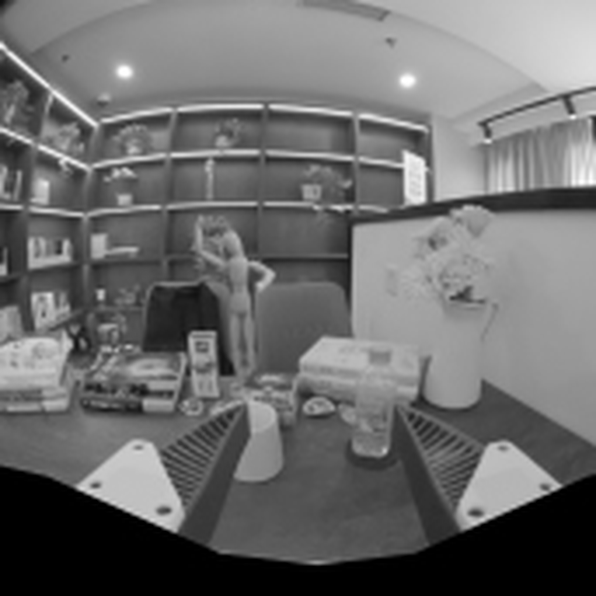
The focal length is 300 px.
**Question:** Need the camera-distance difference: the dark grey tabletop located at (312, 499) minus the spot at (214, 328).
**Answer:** -69.3 cm

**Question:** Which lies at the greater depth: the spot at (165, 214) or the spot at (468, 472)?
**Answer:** the spot at (165, 214)

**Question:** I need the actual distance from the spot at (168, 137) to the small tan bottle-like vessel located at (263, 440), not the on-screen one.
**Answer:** 248.6 cm

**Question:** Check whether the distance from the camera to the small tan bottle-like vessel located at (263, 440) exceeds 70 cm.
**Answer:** no

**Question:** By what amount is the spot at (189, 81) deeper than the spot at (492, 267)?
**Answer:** 144.1 cm

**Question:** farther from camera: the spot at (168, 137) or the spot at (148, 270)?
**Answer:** the spot at (148, 270)

